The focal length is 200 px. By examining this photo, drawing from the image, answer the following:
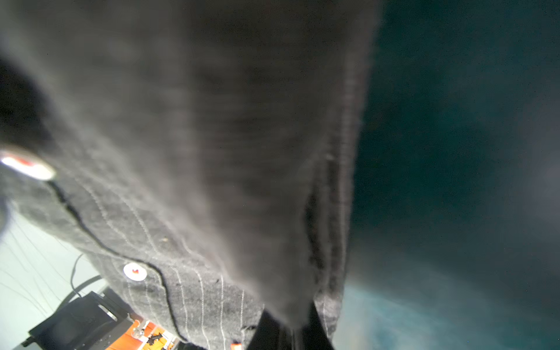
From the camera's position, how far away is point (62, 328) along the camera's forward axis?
0.271m

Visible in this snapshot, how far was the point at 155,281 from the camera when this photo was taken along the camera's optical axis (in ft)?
0.330

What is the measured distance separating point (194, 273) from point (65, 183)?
0.058 meters

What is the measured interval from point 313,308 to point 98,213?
87mm

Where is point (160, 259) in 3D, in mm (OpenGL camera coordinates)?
(-56, -38, -90)

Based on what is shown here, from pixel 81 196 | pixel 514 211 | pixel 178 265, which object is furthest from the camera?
pixel 178 265

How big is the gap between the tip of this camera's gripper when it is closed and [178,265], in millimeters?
48

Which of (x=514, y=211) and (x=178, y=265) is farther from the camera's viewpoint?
(x=178, y=265)

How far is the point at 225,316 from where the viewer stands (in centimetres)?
10.3

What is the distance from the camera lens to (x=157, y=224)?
3.10 inches

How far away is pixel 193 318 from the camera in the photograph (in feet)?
0.361

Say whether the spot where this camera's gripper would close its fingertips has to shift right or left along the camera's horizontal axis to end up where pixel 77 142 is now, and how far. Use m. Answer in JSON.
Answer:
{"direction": "left", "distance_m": 0.060}

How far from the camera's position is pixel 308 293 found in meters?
0.072

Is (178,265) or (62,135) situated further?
(178,265)

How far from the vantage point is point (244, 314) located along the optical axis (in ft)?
0.324

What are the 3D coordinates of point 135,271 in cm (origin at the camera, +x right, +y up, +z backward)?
(-7.4, -4.8, -9.9)

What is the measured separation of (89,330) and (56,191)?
0.364 metres

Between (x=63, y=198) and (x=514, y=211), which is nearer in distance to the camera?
(x=514, y=211)

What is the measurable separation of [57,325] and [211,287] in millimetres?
360

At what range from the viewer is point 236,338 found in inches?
4.37

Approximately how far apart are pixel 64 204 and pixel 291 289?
0.284ft

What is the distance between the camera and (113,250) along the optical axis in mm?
90

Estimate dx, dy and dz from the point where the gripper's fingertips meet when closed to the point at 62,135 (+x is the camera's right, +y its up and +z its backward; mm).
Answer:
(-62, 60, 38)

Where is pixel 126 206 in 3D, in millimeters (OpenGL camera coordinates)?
(-58, -12, -72)

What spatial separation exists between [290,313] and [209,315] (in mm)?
65

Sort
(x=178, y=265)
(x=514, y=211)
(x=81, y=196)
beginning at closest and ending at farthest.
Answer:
1. (x=514, y=211)
2. (x=81, y=196)
3. (x=178, y=265)
